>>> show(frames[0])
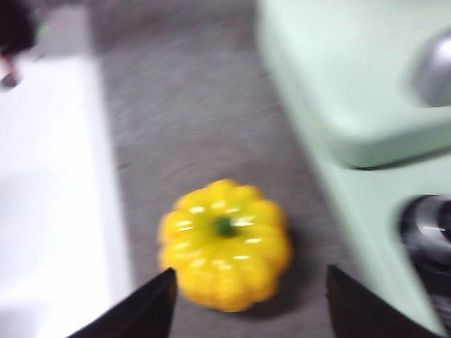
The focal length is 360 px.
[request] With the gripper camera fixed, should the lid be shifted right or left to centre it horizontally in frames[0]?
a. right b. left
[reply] b.
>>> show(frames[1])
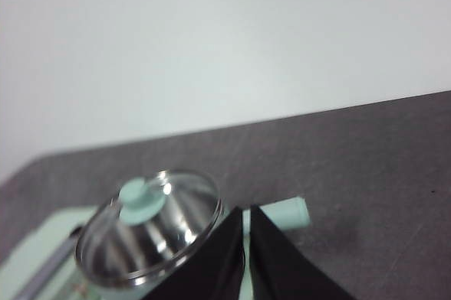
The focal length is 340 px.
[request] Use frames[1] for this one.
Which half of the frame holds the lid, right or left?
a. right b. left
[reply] b.
